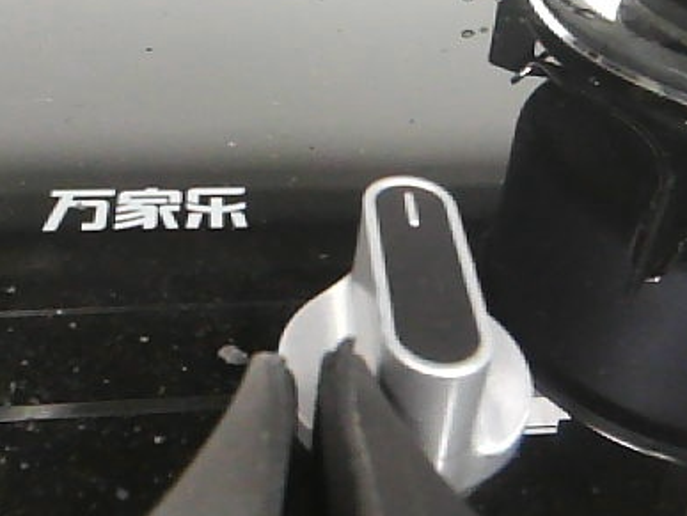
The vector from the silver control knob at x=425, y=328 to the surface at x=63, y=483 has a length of 7.0 cm.
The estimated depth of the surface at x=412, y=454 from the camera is 9.2 cm.
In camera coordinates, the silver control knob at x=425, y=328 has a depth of 12.5 cm.
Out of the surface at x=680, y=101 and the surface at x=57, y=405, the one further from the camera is the surface at x=680, y=101.
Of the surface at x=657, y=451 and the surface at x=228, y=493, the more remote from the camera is the surface at x=657, y=451.
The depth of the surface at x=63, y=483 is 15.1 cm.
